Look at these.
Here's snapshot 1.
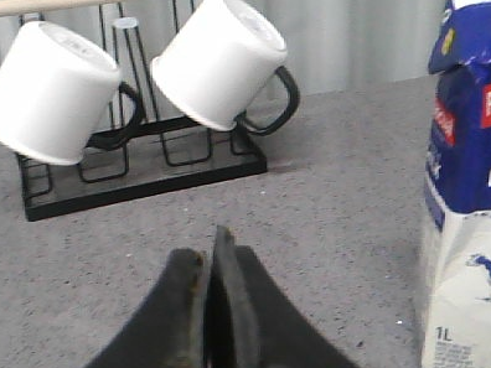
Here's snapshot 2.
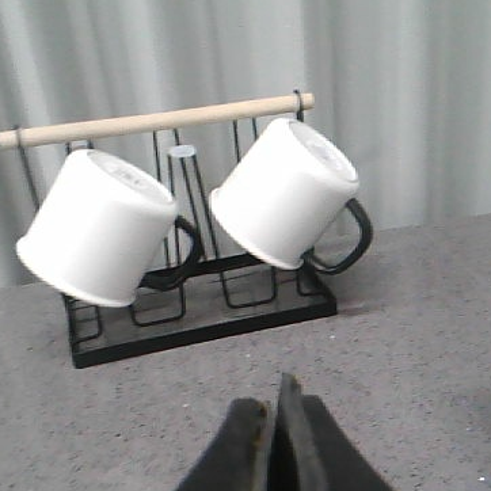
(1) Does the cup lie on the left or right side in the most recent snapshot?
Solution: left
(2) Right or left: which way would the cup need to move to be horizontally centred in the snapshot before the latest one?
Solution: right
